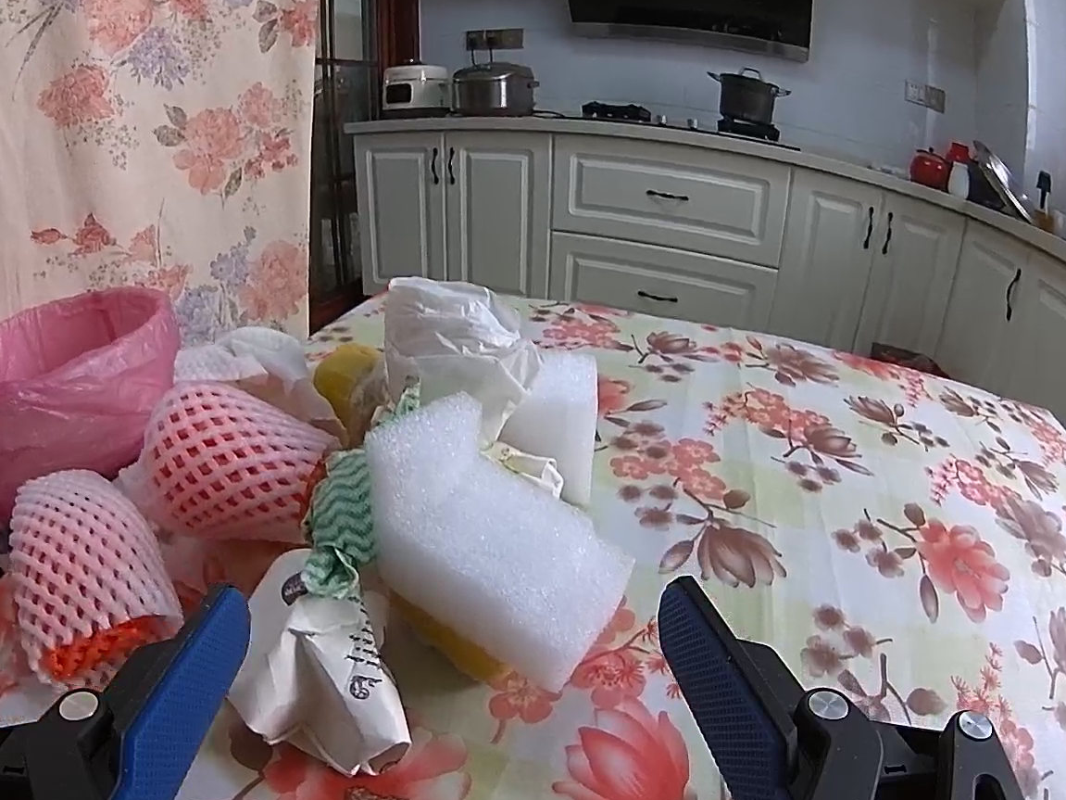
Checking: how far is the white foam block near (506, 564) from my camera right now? I'd estimate 18.1cm.
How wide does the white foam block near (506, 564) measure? About 5.8cm across.
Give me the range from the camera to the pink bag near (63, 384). 28.6cm or so.
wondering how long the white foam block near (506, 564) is It's about 10.0cm long.
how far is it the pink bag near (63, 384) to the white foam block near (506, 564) Best guess: 28.3cm.
